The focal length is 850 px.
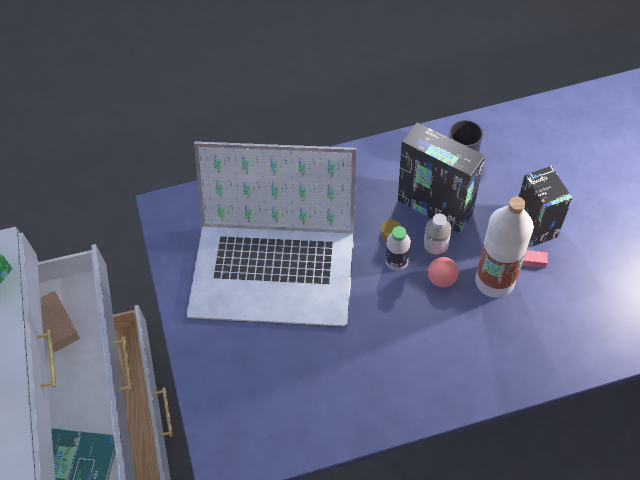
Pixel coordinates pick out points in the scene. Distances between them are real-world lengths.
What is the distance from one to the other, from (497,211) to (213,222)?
0.668 m

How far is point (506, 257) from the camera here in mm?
1730

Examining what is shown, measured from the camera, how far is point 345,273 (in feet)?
6.277

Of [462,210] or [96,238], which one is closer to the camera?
[462,210]

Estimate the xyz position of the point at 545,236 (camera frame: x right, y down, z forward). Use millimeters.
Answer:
(512, -8, 1925)

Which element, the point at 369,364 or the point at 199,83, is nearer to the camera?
the point at 369,364

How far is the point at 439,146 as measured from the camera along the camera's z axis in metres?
1.818

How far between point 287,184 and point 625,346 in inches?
31.95

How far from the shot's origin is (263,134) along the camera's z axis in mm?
3154

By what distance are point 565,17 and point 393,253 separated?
1.975m

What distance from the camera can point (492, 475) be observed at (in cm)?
246.6

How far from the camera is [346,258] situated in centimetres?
193.3

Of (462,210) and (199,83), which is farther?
(199,83)

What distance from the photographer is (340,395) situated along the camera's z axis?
1.776 meters

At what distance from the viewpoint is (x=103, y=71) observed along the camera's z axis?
3349mm

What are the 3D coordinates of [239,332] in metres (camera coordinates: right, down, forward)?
(-0.177, 0.203, 1.860)

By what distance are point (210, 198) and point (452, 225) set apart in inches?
22.10
